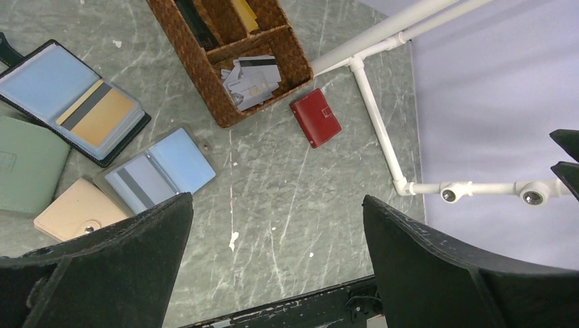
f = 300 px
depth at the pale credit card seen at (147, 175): 16.9 inches
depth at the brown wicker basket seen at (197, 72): 18.5 inches
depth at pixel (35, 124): 14.6 inches
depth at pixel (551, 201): 26.1 inches
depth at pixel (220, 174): 20.2 inches
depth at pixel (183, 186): 18.3 inches
